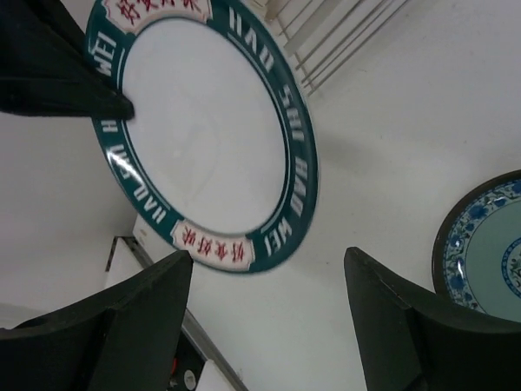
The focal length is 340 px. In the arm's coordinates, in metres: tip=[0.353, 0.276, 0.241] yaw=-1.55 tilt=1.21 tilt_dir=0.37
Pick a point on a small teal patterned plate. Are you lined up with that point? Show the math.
Small teal patterned plate: at (495, 245)
Going straight down, the gripper lands at: (430, 265)
Gap right in the picture ≈ 0.047 m
Gap up in the picture ≈ 0.014 m
Picture right, in the arm's axes = (cos(yaw), sin(yaw)) = (cos(-1.55), sin(-1.55)) = (0.021, -1.000)
Picture up, in the arm's axes = (-sin(yaw), cos(yaw)) = (1.000, 0.021)
Move = gap right × picture right + gap up × picture up = 0.047 × (0.021, -1.000) + 0.014 × (1.000, 0.021) = (0.015, -0.047) m
Goal = tip + move = (0.353, 0.276) + (0.015, -0.047) = (0.368, 0.229) m
Distance to move = √(0.015² + (-0.047)²) = 0.049 m
Lined up (within 0.02 m)? 0.049 ≥ 0.02, so no
